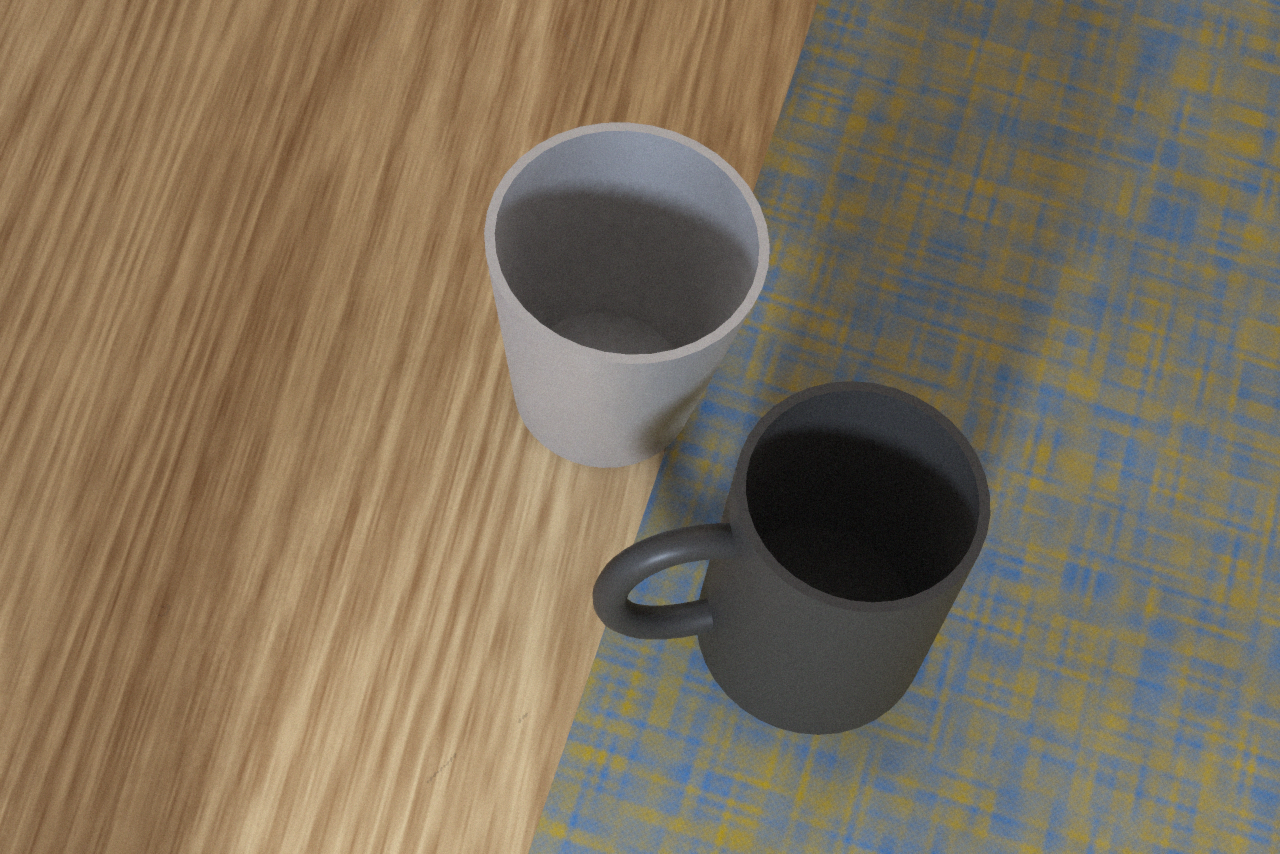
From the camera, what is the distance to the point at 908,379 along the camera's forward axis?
2.467 feet

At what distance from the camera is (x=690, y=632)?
0.678 meters

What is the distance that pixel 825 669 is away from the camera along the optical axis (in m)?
0.646

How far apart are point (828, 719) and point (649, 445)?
0.336ft

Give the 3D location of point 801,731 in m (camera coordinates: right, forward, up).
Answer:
(0.048, 0.689, -0.091)

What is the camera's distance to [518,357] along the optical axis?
2.230 ft

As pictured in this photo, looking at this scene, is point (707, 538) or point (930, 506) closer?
point (707, 538)

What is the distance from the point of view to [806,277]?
767mm

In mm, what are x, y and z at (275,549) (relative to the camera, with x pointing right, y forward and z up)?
(-111, 703, -37)

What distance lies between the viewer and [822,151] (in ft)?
2.598

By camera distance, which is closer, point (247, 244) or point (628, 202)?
point (628, 202)

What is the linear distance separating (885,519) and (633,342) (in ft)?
0.343

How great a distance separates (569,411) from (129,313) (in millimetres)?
154

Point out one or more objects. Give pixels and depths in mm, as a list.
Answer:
- cup (620, 283): 737 mm

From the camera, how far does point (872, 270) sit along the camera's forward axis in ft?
2.529

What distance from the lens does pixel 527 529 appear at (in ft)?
2.345

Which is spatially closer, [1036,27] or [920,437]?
[920,437]

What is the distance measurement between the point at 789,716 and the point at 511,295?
0.149 meters
